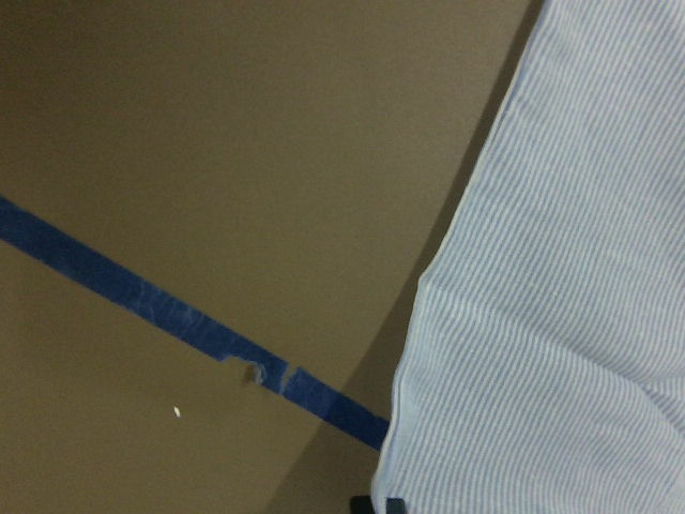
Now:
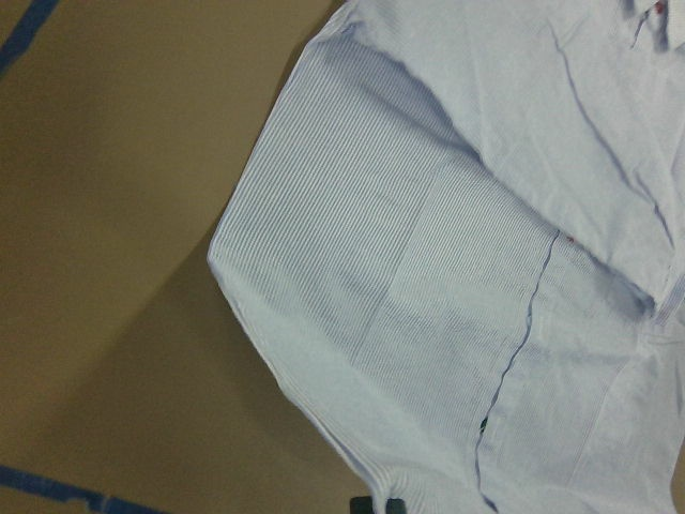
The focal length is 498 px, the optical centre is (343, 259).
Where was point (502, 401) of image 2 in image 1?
out of view
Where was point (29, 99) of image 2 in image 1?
out of view
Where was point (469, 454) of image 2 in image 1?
out of view
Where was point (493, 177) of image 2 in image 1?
out of view
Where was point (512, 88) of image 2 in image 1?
out of view
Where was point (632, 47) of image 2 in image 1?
out of view
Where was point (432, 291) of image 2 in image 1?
out of view
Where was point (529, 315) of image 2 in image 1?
out of view
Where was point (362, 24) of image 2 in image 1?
out of view
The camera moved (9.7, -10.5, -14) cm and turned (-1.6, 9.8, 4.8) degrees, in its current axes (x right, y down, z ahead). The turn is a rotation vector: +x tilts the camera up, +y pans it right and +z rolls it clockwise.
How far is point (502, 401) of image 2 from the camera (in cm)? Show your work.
In image 1: out of view, so can't triangulate
Estimated depth ≈ 41.5 cm
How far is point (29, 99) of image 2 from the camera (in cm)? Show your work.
In image 1: out of view, so can't triangulate
Estimated depth ≈ 26.6 cm
